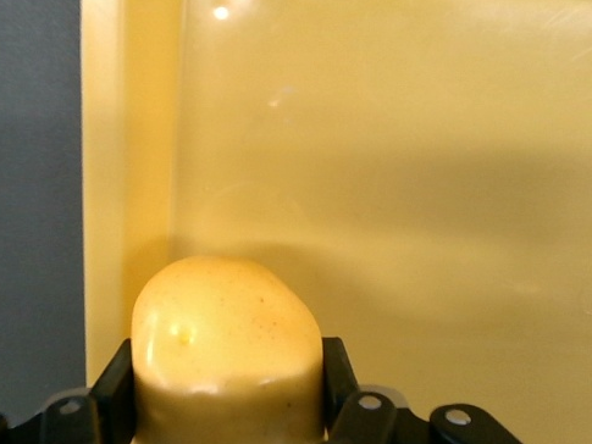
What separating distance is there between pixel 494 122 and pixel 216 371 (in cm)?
13.0

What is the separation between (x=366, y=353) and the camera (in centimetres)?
20.3

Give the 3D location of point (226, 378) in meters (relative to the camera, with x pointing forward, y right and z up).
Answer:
(0.123, -0.018, -0.040)

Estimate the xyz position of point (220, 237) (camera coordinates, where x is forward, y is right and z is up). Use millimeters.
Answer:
(186, -30, -6)

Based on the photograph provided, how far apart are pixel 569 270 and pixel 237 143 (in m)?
0.139

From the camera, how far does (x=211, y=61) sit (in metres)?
0.166

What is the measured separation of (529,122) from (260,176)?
100 mm

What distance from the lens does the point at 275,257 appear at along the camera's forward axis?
0.620 feet

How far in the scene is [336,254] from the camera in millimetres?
189

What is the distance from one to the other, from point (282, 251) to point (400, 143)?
0.201ft

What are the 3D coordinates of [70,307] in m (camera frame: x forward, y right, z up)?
(0.199, -0.098, -0.037)

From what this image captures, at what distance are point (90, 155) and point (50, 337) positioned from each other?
0.101m

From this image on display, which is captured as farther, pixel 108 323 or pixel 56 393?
pixel 56 393

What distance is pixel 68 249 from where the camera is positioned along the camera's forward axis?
191mm

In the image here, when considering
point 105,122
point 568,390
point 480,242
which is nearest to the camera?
point 105,122

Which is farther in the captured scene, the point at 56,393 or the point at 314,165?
the point at 56,393

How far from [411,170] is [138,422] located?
12.5 cm

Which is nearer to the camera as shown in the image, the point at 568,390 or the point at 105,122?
the point at 105,122

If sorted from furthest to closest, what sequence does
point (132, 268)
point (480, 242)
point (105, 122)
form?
point (480, 242) > point (132, 268) > point (105, 122)

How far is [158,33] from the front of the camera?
15.2cm

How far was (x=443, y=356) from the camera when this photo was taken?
204 millimetres

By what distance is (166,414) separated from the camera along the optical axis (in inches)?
4.89

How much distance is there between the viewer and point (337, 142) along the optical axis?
17.6 cm
